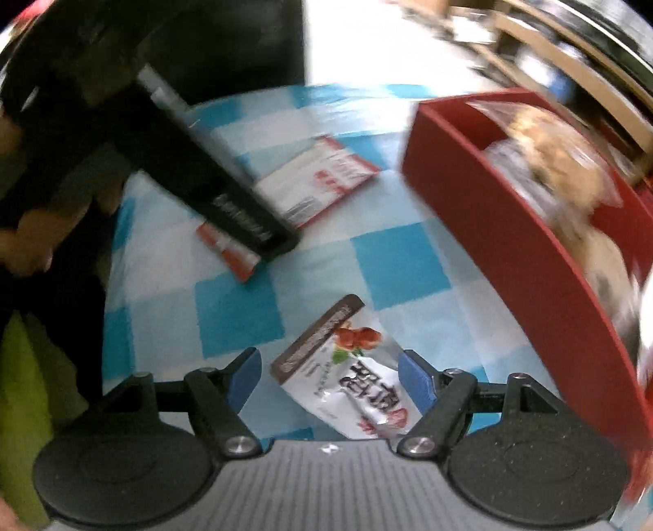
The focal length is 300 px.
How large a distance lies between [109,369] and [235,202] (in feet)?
0.552

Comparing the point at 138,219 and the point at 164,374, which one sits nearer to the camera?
the point at 164,374

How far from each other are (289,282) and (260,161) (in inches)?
4.57

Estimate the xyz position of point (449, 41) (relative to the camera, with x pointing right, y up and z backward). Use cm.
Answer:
(59.8, 120.9, -106.2)

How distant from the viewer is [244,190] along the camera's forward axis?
95 millimetres

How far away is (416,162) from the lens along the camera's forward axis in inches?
8.02

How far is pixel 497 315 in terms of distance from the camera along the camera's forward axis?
183 millimetres

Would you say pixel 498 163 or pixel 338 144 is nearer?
pixel 498 163

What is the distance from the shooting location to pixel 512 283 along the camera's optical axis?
6.79 inches

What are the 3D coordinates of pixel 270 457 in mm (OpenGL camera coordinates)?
(-12, -34, -52)

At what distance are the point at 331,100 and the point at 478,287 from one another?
0.235 metres

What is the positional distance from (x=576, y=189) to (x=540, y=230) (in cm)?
6.0

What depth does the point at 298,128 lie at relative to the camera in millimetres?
255

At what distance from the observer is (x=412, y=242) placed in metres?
0.204

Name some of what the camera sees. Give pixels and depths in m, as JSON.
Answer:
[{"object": "white pouch", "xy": [350, 380], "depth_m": 0.161}]

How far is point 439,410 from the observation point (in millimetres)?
70

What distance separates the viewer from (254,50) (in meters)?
0.265
